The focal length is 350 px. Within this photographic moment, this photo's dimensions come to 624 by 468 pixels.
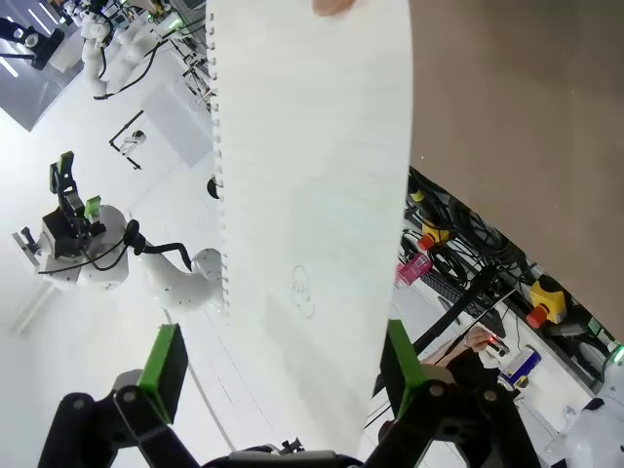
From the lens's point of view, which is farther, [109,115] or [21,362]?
[21,362]

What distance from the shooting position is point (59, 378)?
7.900 ft

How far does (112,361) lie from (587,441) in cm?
293.7

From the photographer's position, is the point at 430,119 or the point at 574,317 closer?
the point at 430,119

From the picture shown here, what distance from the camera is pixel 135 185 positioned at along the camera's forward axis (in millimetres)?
2653

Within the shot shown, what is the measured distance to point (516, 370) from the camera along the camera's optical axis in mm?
820

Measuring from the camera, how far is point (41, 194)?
7.977 feet

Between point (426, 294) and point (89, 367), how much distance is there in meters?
2.664

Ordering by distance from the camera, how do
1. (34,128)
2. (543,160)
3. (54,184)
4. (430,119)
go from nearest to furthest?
1. (543,160)
2. (430,119)
3. (54,184)
4. (34,128)

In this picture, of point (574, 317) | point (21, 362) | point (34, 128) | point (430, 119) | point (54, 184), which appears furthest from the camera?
point (21, 362)

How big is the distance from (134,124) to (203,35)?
0.918 meters

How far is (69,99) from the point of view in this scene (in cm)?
222.5

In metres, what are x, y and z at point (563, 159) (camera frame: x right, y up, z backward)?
(0.210, 0.069, -0.240)

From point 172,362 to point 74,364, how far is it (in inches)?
128.38

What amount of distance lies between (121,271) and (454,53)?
0.659 metres

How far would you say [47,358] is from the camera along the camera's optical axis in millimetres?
2542

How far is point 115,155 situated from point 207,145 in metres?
0.963

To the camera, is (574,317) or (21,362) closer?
(574,317)

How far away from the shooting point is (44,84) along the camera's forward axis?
209.0cm

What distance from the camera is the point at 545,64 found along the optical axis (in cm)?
18.9

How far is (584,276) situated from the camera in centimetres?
30.9

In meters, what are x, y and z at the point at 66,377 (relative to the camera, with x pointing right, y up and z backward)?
(-2.152, -1.188, -2.400)

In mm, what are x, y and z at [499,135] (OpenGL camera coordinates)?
(179, 103, -297)
